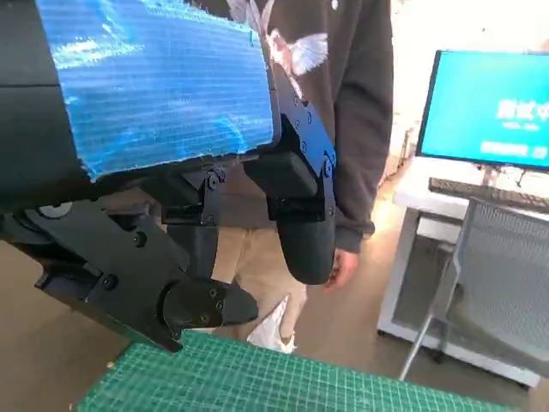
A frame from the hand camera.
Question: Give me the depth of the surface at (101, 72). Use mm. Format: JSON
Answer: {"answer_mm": 55}

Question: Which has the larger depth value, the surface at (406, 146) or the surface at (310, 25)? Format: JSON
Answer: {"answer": "surface at (406, 146)"}

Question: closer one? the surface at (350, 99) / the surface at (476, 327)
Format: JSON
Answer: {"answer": "surface at (350, 99)"}

